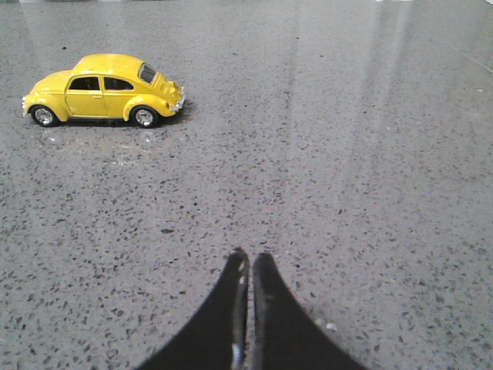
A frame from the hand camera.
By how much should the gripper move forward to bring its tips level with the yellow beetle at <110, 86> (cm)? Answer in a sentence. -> The yellow beetle at <110, 86> lies ahead of the gripper tips, along the gripper axis, by 16 cm.
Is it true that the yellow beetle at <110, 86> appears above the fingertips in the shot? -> Yes.
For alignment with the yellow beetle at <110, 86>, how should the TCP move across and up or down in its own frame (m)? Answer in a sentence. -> To center the yellow beetle at <110, 86> on the tool axis, the gripper moves 0.09 m to the left and 0.04 m up.
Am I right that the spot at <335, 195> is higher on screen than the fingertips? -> Yes.
